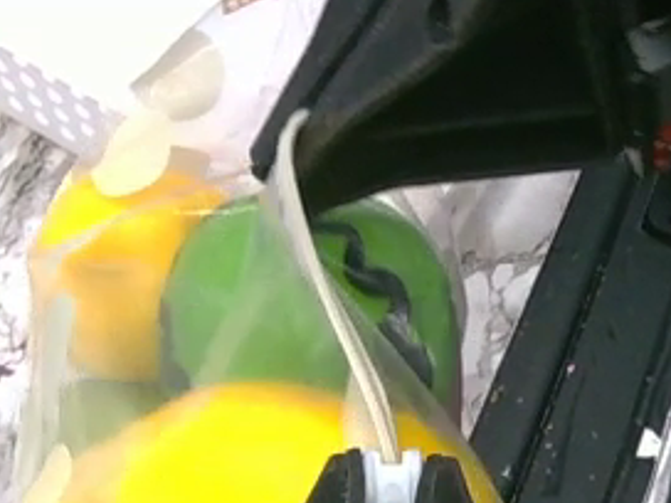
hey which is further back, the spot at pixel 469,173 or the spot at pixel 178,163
the spot at pixel 178,163

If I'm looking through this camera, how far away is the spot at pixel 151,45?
approximately 0.549 meters

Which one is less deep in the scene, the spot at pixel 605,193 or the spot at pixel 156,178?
the spot at pixel 156,178

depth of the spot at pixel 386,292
approximately 0.244 meters

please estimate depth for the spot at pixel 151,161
approximately 0.281 meters

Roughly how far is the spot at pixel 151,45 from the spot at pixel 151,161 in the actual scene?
approximately 0.285 meters

